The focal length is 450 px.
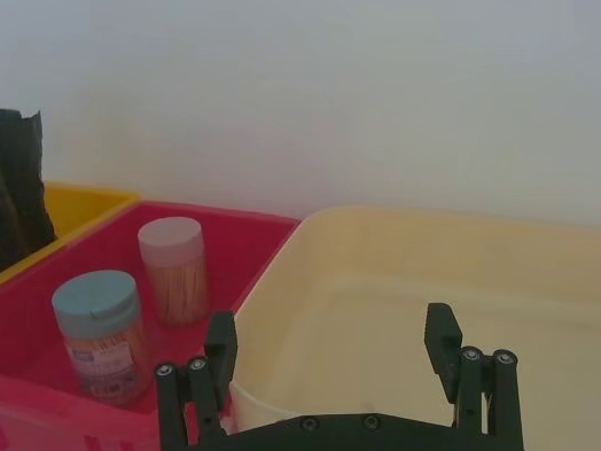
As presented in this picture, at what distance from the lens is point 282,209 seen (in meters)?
0.47

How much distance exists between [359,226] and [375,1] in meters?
0.19

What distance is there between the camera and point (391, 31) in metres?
0.36

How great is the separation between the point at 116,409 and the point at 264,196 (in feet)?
0.91

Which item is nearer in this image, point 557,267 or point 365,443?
point 365,443

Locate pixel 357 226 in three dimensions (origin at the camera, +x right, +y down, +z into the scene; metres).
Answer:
(0.053, 0.001, 0.420)

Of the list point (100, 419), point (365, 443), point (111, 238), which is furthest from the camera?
point (111, 238)

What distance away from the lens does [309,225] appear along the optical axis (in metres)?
0.40

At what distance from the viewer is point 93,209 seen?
48.1 centimetres

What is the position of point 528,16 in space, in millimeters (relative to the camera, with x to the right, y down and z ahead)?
(165, -151, 322)

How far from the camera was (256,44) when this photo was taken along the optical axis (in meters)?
0.40

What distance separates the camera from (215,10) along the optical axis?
0.40 metres

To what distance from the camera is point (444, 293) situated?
0.41m

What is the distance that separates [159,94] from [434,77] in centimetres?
26.4

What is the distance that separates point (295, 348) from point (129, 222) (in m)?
0.20

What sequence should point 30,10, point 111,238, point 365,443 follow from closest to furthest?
point 365,443 → point 111,238 → point 30,10

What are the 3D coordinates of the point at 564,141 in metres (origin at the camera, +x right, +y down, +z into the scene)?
(0.210, -0.067, 0.352)

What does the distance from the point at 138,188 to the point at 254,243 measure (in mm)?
173

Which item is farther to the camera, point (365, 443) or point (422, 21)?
point (422, 21)

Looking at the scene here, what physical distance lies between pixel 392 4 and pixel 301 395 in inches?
11.97

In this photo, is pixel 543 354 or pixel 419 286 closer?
pixel 543 354

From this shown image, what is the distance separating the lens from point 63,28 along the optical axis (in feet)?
1.49

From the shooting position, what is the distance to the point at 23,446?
266 millimetres
